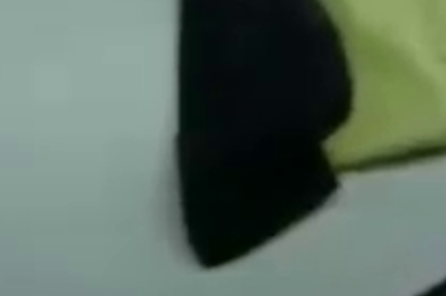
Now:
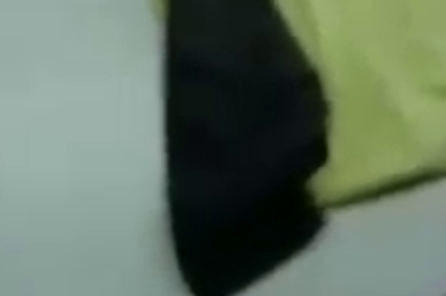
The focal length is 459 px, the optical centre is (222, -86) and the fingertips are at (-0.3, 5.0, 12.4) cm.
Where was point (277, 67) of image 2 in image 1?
[297, 19]
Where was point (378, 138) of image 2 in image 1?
[395, 102]
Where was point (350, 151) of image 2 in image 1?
[367, 113]
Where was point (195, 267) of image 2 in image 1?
[201, 228]
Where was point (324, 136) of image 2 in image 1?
[342, 95]
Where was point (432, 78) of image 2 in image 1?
out of view
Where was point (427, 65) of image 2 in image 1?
out of view
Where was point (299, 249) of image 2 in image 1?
[310, 212]
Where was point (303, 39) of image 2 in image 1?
out of view
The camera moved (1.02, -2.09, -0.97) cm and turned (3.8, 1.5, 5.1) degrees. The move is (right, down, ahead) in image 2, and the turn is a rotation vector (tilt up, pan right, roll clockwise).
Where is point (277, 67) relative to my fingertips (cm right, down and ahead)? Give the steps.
Same point in image 1: (297, 19)
Lens distortion: too large to triangulate
Depth by eye: about 29.7 cm
Right of the camera: about 3.7 cm
Down from the camera: about 10.3 cm
Offset = (right, down, depth) - fingertips = (3.7, 10.3, 29.7) - (-0.3, 5.0, 12.4) = (4.0, 5.3, 17.3) cm
If I closed now, would that point be between the fingertips? no
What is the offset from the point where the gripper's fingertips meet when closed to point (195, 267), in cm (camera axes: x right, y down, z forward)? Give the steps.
Same point in image 1: (201, 228)
Lens distortion: too large to triangulate
Depth by eye: about 18.4 cm
Right of the camera: about -1.4 cm
Down from the camera: about 18.2 cm
Offset = (right, down, depth) - fingertips = (-1.4, 18.2, 18.4) - (-0.3, 5.0, 12.4) = (-1.1, 13.2, 6.0) cm
If I closed now, would that point be between the fingertips? no
